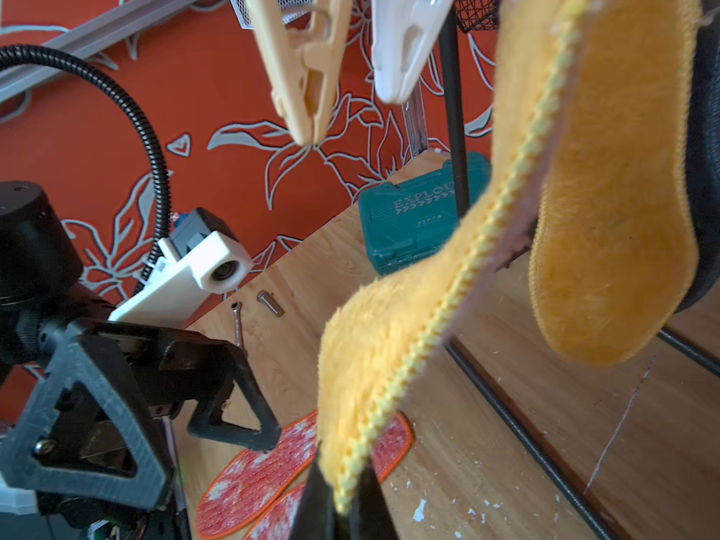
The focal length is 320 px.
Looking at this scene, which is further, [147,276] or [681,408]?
[681,408]

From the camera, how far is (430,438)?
371 millimetres

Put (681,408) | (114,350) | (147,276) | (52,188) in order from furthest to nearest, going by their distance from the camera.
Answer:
(52,188)
(681,408)
(147,276)
(114,350)

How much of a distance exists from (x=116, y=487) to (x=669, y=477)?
416 mm

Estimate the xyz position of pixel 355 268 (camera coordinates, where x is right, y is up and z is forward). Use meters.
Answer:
(-0.010, 0.002, 0.589)

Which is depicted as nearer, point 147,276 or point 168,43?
point 147,276

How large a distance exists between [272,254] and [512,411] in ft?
1.812

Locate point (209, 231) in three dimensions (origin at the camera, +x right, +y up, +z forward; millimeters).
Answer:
(-100, 24, 208)

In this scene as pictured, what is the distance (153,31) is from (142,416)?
0.545 metres

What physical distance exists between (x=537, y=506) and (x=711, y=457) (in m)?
0.150

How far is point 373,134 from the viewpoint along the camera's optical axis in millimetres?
753

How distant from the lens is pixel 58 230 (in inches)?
7.75

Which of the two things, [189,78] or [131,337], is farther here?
[189,78]

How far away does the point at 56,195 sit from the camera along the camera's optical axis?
1.553 feet

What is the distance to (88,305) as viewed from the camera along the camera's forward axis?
0.217 meters

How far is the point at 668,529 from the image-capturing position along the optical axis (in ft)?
0.913

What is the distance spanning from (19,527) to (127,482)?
22.25 inches

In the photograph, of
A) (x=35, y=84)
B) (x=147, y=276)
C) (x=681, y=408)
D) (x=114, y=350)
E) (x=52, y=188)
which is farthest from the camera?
(x=52, y=188)

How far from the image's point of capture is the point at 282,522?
349mm

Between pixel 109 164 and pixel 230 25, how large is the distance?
11.23 inches

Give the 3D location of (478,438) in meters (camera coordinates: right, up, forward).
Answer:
(0.127, -0.170, 0.358)

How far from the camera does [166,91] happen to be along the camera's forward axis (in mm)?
498

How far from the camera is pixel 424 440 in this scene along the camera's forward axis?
37.0 centimetres
